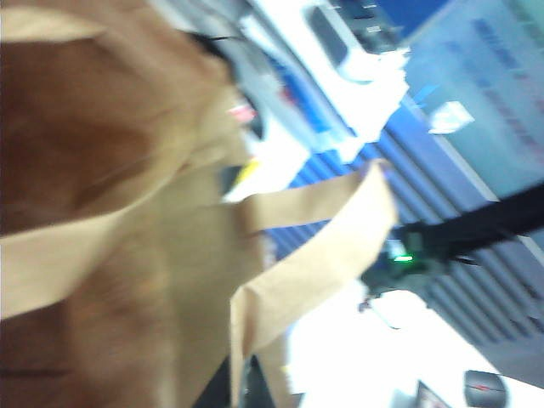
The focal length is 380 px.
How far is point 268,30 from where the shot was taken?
0.615m

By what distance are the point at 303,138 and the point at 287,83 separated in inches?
3.87

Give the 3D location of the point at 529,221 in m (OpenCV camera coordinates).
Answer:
(0.270, 0.018, 0.419)

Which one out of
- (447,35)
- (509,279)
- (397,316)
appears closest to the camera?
(397,316)

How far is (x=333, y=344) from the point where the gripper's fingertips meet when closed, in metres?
0.478

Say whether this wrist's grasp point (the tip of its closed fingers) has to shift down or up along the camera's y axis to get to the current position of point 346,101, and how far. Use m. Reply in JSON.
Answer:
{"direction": "up", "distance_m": 0.208}

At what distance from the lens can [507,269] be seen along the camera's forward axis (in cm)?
108.5

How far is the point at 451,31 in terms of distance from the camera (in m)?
0.828

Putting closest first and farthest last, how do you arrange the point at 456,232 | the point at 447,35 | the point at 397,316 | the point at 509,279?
1. the point at 456,232
2. the point at 397,316
3. the point at 447,35
4. the point at 509,279

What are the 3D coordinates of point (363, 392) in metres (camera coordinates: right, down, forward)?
(0.116, 0.259, 0.536)

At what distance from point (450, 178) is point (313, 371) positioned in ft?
2.274

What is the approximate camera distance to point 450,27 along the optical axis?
824 millimetres

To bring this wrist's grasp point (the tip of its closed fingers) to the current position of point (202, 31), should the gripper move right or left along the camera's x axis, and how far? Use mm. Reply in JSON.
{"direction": "left", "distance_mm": 119}

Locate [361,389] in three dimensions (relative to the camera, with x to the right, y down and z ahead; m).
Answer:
(0.114, 0.255, 0.535)

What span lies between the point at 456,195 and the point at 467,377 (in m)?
0.492

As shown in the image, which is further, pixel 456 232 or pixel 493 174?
pixel 493 174

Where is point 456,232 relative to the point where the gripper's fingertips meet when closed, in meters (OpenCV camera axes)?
(0.227, -0.004, 0.380)

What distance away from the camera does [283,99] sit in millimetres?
687

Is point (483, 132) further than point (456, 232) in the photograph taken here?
Yes

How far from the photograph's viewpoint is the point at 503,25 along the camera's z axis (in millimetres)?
782

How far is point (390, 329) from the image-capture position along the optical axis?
61.7cm

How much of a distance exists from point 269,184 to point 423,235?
23.9cm

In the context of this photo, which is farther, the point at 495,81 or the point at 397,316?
the point at 495,81

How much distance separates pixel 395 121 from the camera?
3.186 ft

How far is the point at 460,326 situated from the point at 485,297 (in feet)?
0.569

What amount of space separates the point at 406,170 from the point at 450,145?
0.126m

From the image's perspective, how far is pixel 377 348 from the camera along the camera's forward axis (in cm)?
58.5
